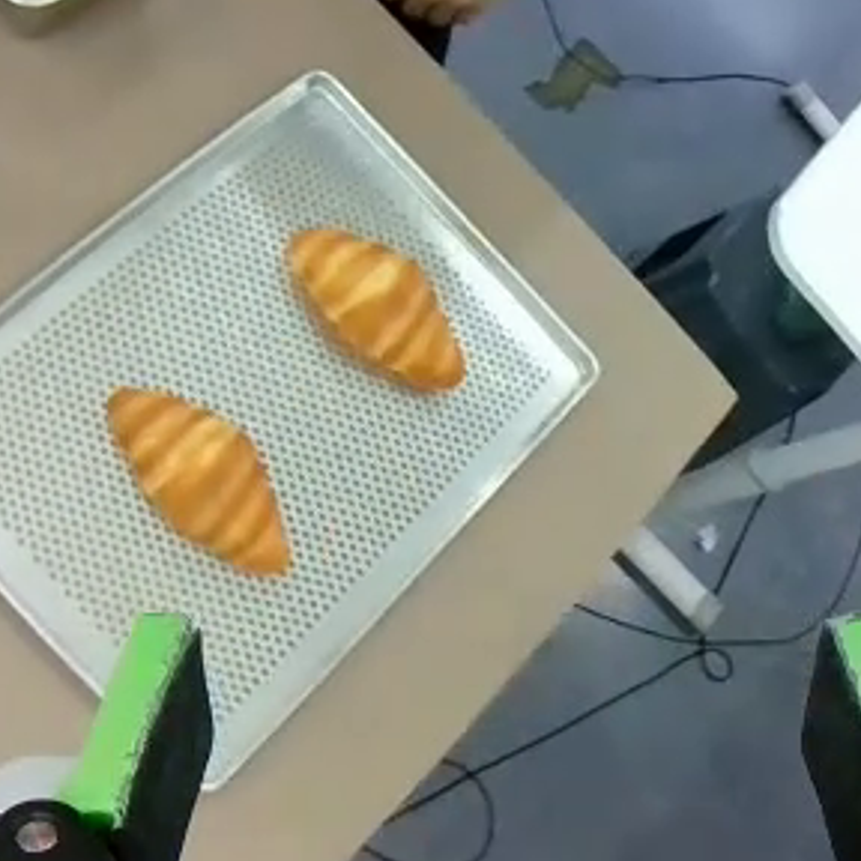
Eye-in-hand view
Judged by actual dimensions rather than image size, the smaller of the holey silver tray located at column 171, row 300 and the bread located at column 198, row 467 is the bread.
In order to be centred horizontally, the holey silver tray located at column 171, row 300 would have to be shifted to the right.
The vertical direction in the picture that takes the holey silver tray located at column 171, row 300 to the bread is down.
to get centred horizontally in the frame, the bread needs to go right.
